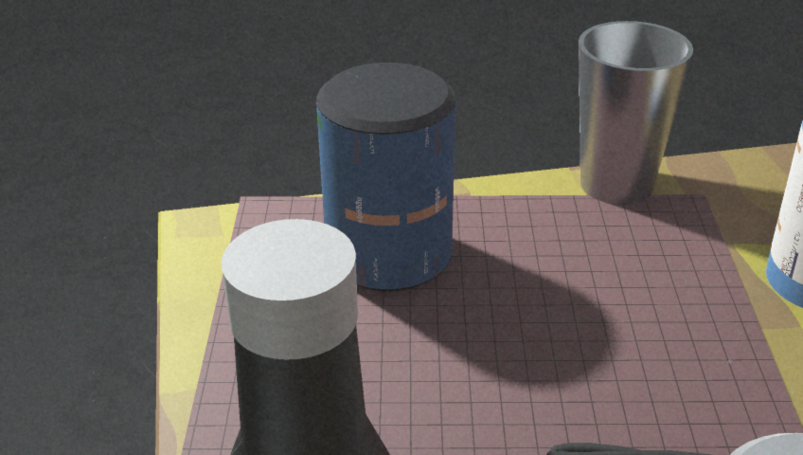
From where the picture was taken, point [375, 229] is about 0.56 meters away.
Of the can at [389, 171] and point [570, 164], the one sitting further away is point [570, 164].
Depth comparison of the cup at [627, 105] and point [63, 303]: the farther is point [63, 303].
Along the camera's viewing axis, point [537, 48] is 2.47 meters out.
Point [681, 65] is at a depth of 0.60 meters.
The distance between the lens and point [790, 269] is 0.57 meters.
Looking through the camera, point [727, 359] is about 0.54 meters away.
